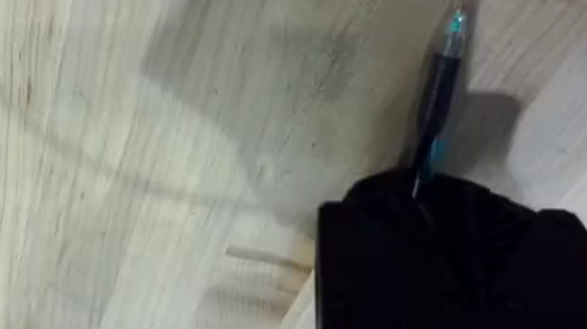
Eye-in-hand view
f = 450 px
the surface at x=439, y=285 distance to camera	13.0 cm
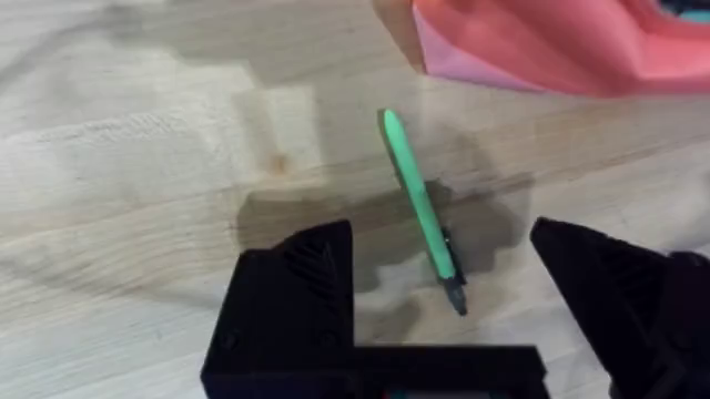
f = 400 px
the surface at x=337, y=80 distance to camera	21.8 cm
